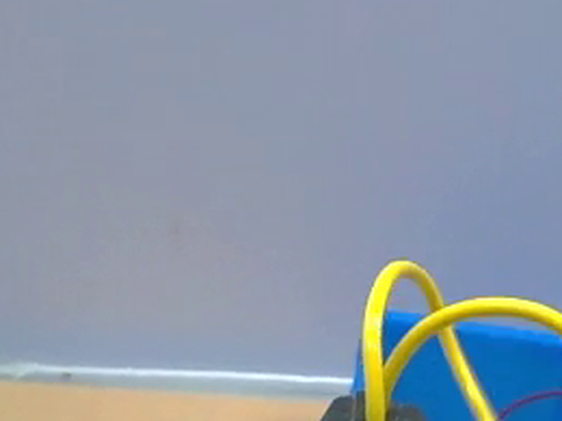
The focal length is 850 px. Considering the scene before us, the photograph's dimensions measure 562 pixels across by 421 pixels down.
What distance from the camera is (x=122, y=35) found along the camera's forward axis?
613 mm

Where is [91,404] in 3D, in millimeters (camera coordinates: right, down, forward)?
(-146, 153, 677)

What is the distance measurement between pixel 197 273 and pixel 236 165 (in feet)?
0.32

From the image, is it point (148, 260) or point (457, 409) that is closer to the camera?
point (457, 409)

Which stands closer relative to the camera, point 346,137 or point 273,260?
point 346,137

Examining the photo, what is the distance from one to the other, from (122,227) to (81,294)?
7.2cm

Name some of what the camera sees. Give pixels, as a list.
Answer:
- yellow cable [506,389]

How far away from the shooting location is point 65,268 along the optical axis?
0.70 meters

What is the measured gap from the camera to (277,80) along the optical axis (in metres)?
0.61

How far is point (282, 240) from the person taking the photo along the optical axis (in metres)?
0.67

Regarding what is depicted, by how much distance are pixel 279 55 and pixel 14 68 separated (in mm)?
183

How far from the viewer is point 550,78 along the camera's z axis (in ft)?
1.93

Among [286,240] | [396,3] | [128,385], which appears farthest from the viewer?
[128,385]

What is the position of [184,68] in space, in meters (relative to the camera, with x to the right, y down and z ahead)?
(-0.063, -0.096, 0.618)

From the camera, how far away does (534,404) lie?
1.904 feet

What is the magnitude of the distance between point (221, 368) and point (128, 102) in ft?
0.76

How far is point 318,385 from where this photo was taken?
2.322 feet

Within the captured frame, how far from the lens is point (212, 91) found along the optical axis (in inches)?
24.50
